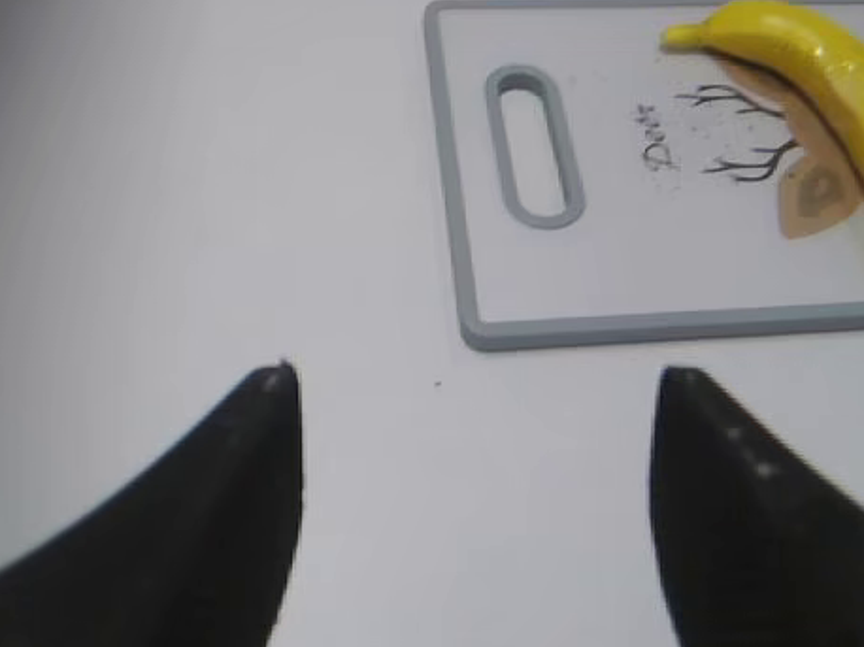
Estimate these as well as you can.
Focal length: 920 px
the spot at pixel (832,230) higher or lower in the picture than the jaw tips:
higher
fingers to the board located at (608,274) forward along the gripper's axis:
280 mm
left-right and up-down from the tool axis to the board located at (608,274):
63 mm right, 111 mm down
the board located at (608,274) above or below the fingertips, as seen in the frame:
above
